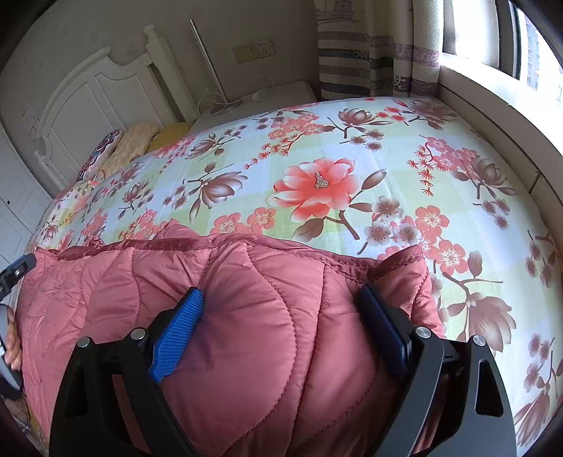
In the actual world, point (152,101) is how far from point (264,367)?
Answer: 47.2 inches
In the actual world, point (408,326) is how far from point (268,296)?
Answer: 2.6 inches
In the actual world, point (329,339) is how far from point (263,161)?
Answer: 7.6 inches
What's the camera-distance offset of point (152,101) beyond point (268,296)?
Answer: 27.4 inches
In this picture, how far from the camera is point (312,137)?
Answer: 9.3 inches
Distance from camera to point (263,161) minus distance to point (264,367): what is it?
Answer: 5.9 inches
Is distance camera to point (408,326) smaller than 6 inches?
Answer: yes
